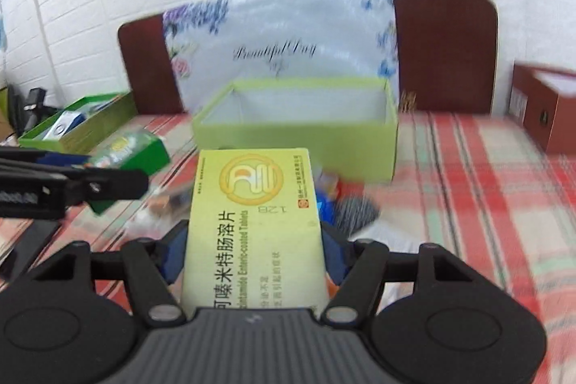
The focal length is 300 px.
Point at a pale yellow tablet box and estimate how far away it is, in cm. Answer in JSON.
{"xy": [254, 215], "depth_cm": 12.8}
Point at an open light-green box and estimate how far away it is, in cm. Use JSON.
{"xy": [293, 138], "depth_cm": 37.5}
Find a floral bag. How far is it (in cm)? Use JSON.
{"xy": [281, 45], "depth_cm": 55.5}
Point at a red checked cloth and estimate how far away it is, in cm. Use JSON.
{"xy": [475, 182], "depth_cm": 32.5}
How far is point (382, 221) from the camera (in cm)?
31.5
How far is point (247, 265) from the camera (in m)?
0.112
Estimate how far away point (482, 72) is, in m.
0.432
